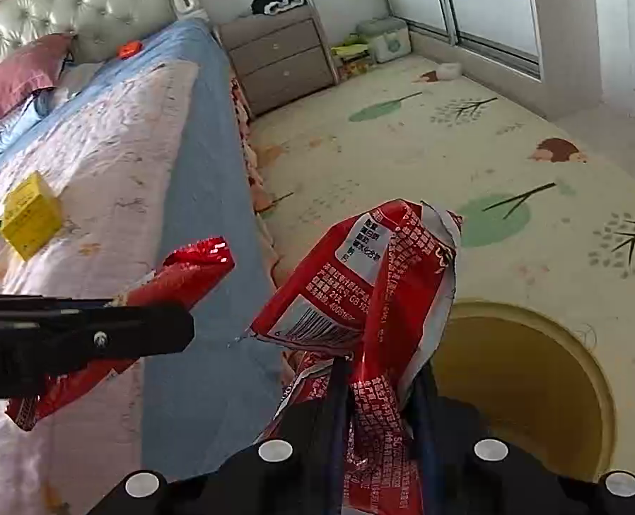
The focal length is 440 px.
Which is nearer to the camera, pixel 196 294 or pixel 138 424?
pixel 196 294

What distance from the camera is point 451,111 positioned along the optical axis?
1.319 m

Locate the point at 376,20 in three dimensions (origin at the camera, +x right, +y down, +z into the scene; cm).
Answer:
(26.9, -121.5, 197.2)

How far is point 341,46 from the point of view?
1987 mm

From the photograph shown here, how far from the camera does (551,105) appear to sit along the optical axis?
1.110m

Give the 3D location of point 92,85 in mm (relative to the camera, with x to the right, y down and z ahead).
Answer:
(-861, -634, 1381)

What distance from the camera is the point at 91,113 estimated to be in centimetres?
71.1

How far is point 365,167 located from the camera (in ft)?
4.036

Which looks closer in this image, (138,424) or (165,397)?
(138,424)

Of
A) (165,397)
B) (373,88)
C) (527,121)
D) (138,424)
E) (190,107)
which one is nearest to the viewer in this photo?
(138,424)

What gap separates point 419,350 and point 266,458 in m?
0.045

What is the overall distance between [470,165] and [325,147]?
0.519 meters

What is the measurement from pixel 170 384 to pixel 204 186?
37.5cm

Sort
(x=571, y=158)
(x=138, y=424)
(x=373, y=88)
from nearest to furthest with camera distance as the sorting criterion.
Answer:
(x=138, y=424)
(x=571, y=158)
(x=373, y=88)

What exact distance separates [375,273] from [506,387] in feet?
1.539

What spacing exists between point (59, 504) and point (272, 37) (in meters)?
1.835

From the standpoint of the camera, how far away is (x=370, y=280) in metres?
0.113

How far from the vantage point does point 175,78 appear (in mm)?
746

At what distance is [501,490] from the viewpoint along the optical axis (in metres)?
0.062

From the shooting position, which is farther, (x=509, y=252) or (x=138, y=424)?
(x=509, y=252)

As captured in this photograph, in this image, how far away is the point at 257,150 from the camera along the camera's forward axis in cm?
157.3

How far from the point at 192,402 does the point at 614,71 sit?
137.0 cm

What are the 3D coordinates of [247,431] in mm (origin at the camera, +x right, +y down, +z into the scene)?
(-62, 145, 343)
